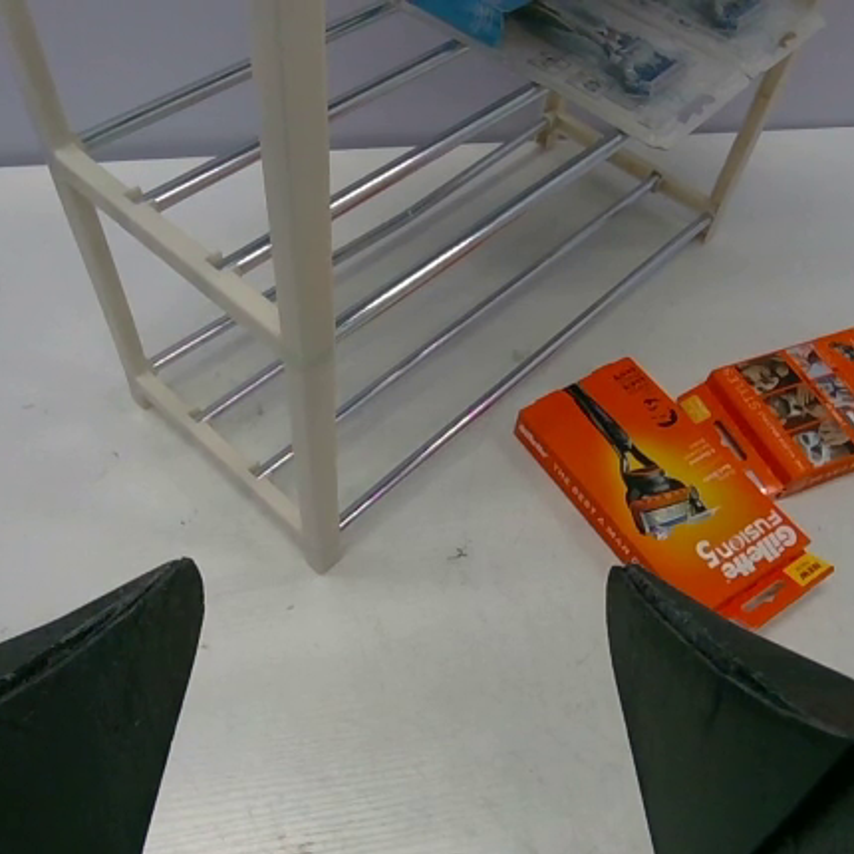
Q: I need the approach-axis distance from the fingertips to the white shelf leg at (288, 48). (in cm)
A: 13.5 centimeters
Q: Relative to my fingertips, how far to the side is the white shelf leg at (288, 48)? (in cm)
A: 3.5 centimeters to the left
